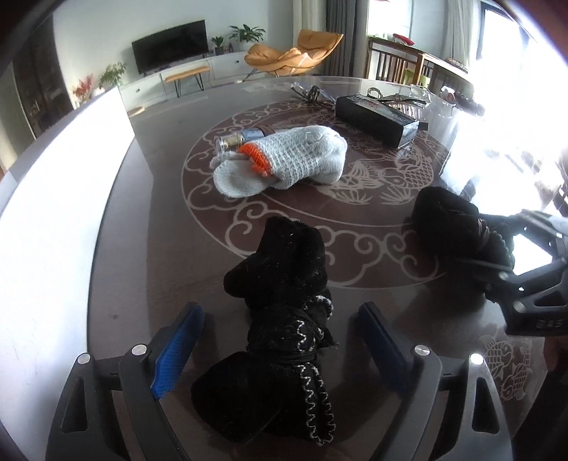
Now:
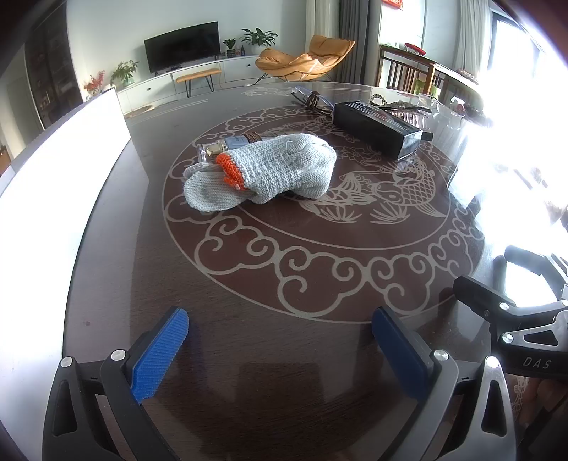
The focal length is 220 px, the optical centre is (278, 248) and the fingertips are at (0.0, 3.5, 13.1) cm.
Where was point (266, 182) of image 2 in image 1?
[290, 169]
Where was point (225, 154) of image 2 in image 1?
[251, 143]
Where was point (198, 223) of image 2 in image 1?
[224, 209]
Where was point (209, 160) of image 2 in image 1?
[232, 151]
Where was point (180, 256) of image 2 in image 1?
[211, 241]
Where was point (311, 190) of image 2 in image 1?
[327, 176]
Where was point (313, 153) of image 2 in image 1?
[329, 143]
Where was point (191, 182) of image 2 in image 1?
[220, 170]
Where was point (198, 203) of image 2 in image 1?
[227, 189]
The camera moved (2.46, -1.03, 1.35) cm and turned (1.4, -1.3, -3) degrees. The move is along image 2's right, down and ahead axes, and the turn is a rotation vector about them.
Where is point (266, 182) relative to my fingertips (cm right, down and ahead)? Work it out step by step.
Same point in image 1: (290, 169)
Lens distortion: small
With the camera's turn undone = (290, 169) rotated by (-1.4, 1.3, 3) degrees = (299, 176)
Shift in x = 299 − 266 = 33 px
Pixels from centre = 299 − 278 = 21 px
Depth = (focal length × move right − pixels from centre × move ahead) / shift = (220 × 2.46 − 21 × 1.35) / 33 = (541.2 − 28.35) / 33 = 512.85 / 33 = 15.5 cm
Right of the camera ≈ -0.8 cm
Down from the camera ≈ -4.8 cm
Offset = (right, down, depth) − fingertips = (-0.8, -4.8, 15.5) − (0.0, 3.5, 13.1) = (-0.8, -8.3, 2.4) cm
Between the fingers? no
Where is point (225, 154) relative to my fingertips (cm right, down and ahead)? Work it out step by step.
Same point in image 1: (251, 143)
Lens distortion: small
With the camera's turn undone = (251, 143) rotated by (-1.4, 1.3, 3) degrees = (262, 149)
Shift in x = 262 − 225 = 37 px
Pixels from centre = 262 − 278 = -16 px
Depth = (focal length × move right − pixels from centre × move ahead) / shift = (220 × 2.46 − (-16) × 1.35) / 37 = (541.2 − (-21.6)) / 37 = 562.8 / 37 = 15.2 cm
Right of the camera ≈ -4.0 cm
Down from the camera ≈ -7.1 cm
Offset = (right, down, depth) − fingertips = (-4.0, -7.1, 15.2) − (0.0, 3.5, 13.1) = (-4.0, -10.6, 2.1) cm
Between the fingers? no
